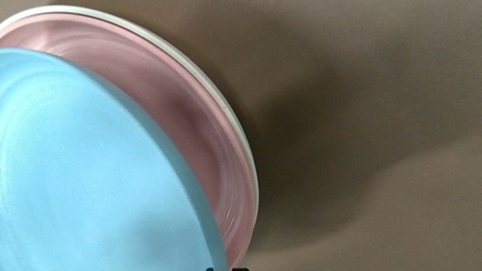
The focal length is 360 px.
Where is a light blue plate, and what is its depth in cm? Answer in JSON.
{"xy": [72, 208], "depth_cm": 19.9}
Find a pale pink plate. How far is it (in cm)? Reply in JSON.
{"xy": [184, 115], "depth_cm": 20.2}
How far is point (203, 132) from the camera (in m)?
0.204
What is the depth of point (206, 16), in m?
0.189
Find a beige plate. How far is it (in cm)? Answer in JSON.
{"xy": [236, 129], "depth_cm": 19.2}
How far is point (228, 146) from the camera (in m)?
0.201
